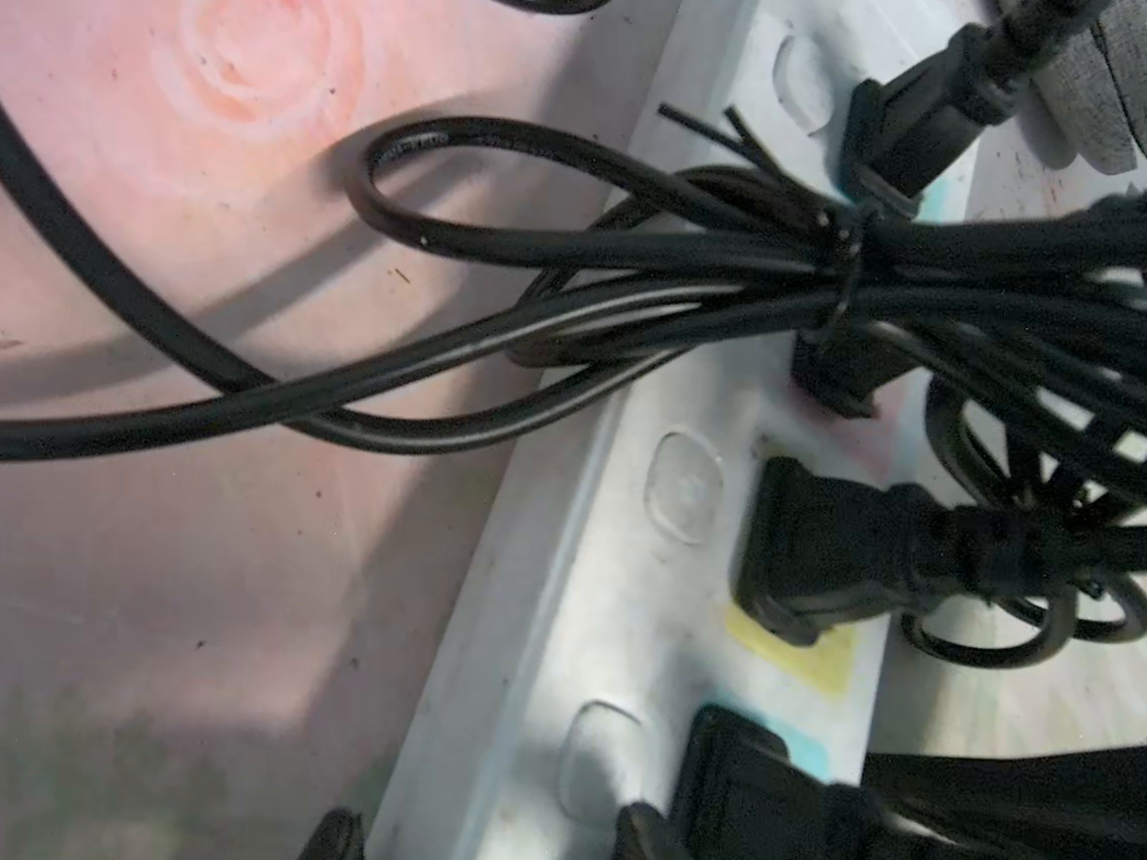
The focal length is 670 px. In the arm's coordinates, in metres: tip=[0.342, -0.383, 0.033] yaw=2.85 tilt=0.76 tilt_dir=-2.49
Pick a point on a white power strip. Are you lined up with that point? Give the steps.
White power strip: pixel (603, 634)
Spot straight below the gripper: (479, 818)
Gap right in the picture ~ 0.012 m
Gap up in the picture ~ 0.025 m
Picture right, in the arm's axes = (cos(yaw), sin(yaw)) = (cos(2.85), sin(2.85)) = (-0.958, 0.287)
Picture up, in the arm's axes = (-sin(yaw), cos(yaw)) = (-0.287, -0.958)
Move = gap right * picture right + gap up * picture up = 0.012 * (-0.958, 0.287) + 0.025 * (-0.287, -0.958) = (-0.019, -0.021) m
New position = tip + move = (0.342, -0.383) + (-0.019, -0.021) = (0.323, -0.404) m
Length of the move = sqrt((-0.019)**2 + (-0.021)**2) = 0.028 m
Lined up (within 0.02 m)? 0.028 >= 0.02, so no
